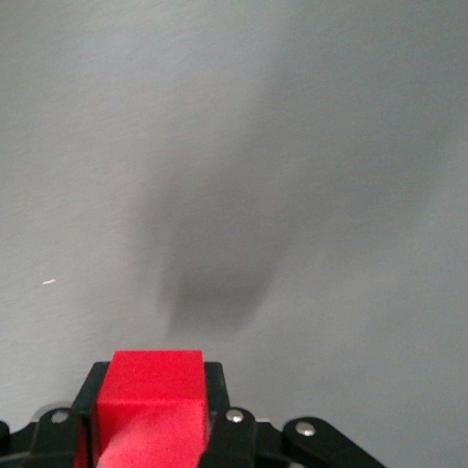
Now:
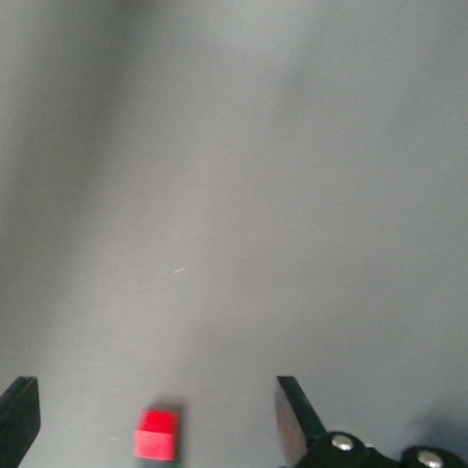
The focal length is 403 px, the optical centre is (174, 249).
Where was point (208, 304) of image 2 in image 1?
[117, 345]
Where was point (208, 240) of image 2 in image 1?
[116, 218]
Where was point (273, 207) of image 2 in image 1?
[241, 153]
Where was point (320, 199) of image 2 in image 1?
[325, 141]
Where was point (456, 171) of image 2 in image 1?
out of view
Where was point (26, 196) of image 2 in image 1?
out of view
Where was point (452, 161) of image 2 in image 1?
out of view
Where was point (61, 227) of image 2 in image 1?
out of view
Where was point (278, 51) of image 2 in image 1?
out of view
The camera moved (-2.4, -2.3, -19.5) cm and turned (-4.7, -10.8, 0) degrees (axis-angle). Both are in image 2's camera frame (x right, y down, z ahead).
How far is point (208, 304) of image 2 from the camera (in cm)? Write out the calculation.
In image 1: (117, 345)
Lens distortion: small
With the camera's turn undone = (117, 345) rotated by (4.7, 10.8, 0) degrees = (194, 310)
Parallax in x = 194 - 208 = -14 px
Pixels from centre = 194 - 174 = 20 px
Depth = (focal length · move right - pixels from centre · move ahead) / parallax = (403 · (-2.4) - 20 · (-19.5)) / (-14) = (-967.2 - (-390)) / (-14) = -577.2 / (-14) = 41.2 cm
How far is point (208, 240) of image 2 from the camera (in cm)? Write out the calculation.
In image 1: (116, 218)
Lens distortion: small
With the camera's turn undone = (116, 218) rotated by (4.7, 10.8, 0) degrees = (192, 185)
Parallax in y = 185 - 240 = -55 px
Pixels from centre = 185 - 249 = -64 px
Depth = (focal length · move down - pixels from centre · move ahead) / parallax = (403 · (-2.3) - (-64) · (-19.5)) / (-55) = (-926.9 - 1248) / (-55) = -2174.9 / (-55) = 39.5 cm
